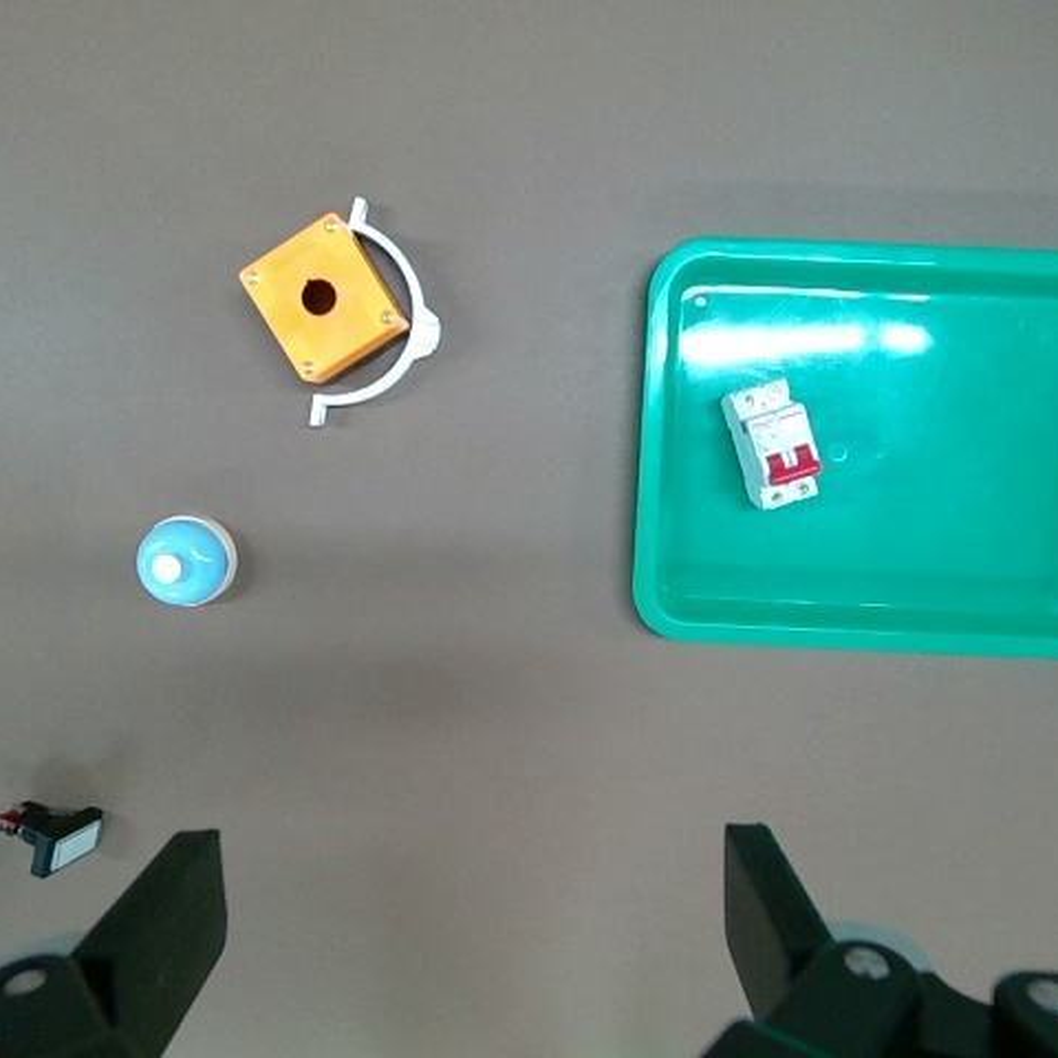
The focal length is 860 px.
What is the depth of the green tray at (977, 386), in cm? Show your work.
Physical span ~ 26.0 cm
Opposite edges: (893, 648), (911, 247)
Span in the image = sqrt((911 - 893)**2 + (648 - 247)**2) = 401 px
Distance from the camera = focal length * physical span / span in the image = 860 * 26.0 / 401 = 55.8 cm
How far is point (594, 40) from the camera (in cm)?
55.1
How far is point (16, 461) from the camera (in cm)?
60.1
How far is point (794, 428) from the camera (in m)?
0.514
